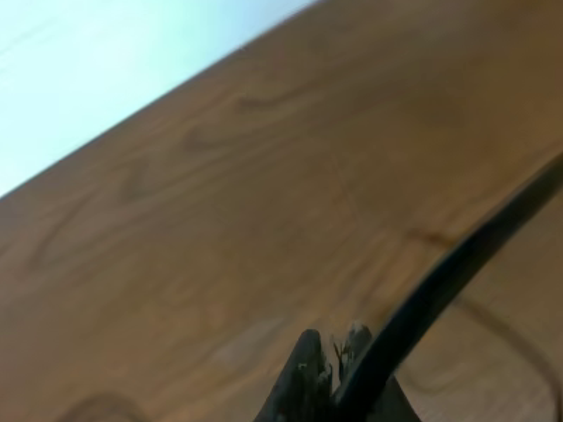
Tell me the distance between the camera and the point at (459, 312). Answer in meters. Leave out the unit. Answer: 0.410
camera to the point at (535, 101) distance pls
Answer in meters. Leave out the unit. Answer: 0.444
Using depth, how far is the point at (560, 35) from the point at (204, 270)? Answer in meters. Leave out the unit. Answer: 0.454
Guess how far the point at (261, 201) is from the lens. Answer in meters. Leave out the unit. Answer: 0.498
